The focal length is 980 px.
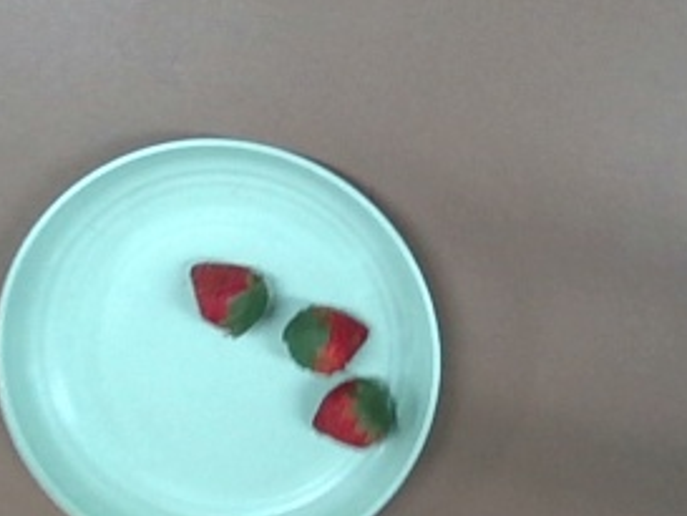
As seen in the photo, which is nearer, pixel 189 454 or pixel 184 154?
pixel 184 154

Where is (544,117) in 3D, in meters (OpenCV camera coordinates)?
(0.088, -0.061, 0.437)

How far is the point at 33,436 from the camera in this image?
439 millimetres

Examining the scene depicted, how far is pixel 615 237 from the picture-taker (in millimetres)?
446

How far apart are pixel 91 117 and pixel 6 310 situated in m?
0.094

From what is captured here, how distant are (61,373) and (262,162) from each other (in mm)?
137

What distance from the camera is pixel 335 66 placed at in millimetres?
434

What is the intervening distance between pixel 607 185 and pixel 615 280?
4.4 cm

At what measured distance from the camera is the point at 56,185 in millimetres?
443

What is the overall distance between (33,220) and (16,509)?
0.473ft

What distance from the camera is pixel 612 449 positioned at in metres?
0.461

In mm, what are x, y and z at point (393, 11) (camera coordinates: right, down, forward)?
(21, -106, 430)

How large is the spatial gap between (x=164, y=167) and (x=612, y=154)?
0.649 ft

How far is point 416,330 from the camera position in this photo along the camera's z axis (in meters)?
0.436

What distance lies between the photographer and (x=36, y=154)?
1.447 ft

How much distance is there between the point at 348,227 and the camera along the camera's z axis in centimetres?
43.7

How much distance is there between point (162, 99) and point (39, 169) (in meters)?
0.065

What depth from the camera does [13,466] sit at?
18.31 inches

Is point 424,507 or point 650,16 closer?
point 650,16

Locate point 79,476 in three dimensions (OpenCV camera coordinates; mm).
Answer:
(-124, 103, 448)
